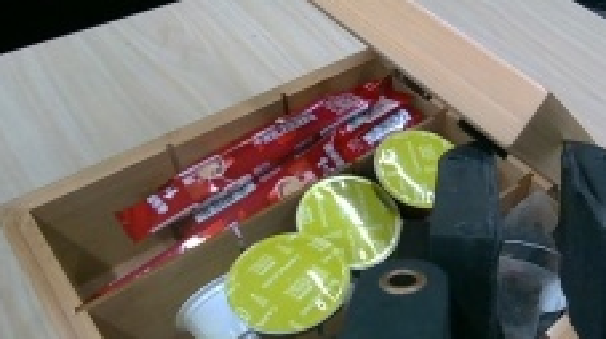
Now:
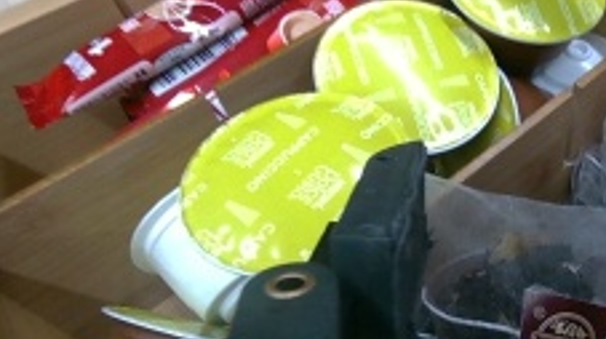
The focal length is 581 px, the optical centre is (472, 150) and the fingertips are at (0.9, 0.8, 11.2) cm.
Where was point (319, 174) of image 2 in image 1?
[299, 281]
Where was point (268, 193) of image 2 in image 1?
[273, 290]
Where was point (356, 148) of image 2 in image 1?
[320, 268]
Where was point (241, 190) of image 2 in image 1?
[258, 288]
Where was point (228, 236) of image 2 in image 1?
[252, 311]
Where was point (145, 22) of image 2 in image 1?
[198, 179]
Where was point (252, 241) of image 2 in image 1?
[265, 315]
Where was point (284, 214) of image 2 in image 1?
[282, 302]
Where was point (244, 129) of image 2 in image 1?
[259, 252]
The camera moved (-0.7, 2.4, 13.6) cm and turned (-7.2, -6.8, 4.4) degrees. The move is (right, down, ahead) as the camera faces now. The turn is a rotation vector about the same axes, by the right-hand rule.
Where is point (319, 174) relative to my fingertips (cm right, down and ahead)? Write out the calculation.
Same point in image 1: (299, 281)
Lens distortion: small
With the camera's turn undone = (299, 281) rotated by (7.2, 6.8, -4.4) degrees = (382, 213)
Parallax in x = 382 - 319 = 63 px
Pixels from centre = 382 - 472 = -90 px
Depth = (focal length * move right - pixels from centre * move ahead) / parallax = (581 * (-0.7) - (-90) * 13.6) / 63 = (-406.7 - (-1224)) / 63 = 817.3 / 63 = 13.0 cm
Right of the camera = (x - centre x) * depth / focal length = (319 - 472) * 13.0 / 581 = -3.4 cm
Down from the camera = (y - centre y) * depth / focal length = (174 - 150) * 13.0 / 581 = 0.5 cm
Offset = (right, down, depth) - fingertips = (-3.4, 0.5, 13.0) - (0.9, 0.8, 11.2) = (-4.3, -0.3, 1.8) cm
If I closed now, would that point be between the fingertips? no
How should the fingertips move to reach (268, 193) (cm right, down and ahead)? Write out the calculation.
Same point in image 1: (273, 290)
Lens distortion: small
With the camera's turn undone = (273, 290) rotated by (7.2, 6.8, -4.4) degrees = (359, 223)
Parallax in x = 359 - 268 = 91 px
Pixels from centre = 359 - 472 = -113 px
Depth = (focal length * move right - pixels from centre * move ahead) / parallax = (581 * (-0.7) - (-113) * 13.6) / 91 = (-406.7 - (-1536.8)) / 91 = 1130.1 / 91 = 12.4 cm
Right of the camera = (x - centre x) * depth / focal length = (268 - 472) * 12.4 / 581 = -4.4 cm
Down from the camera = (y - centre y) * depth / focal length = (193 - 150) * 12.4 / 581 = 0.9 cm
Offset = (right, down, depth) - fingertips = (-4.4, 0.9, 12.4) - (0.9, 0.8, 11.2) = (-5.3, 0.1, 1.2) cm
If I closed now, would that point be between the fingertips? no
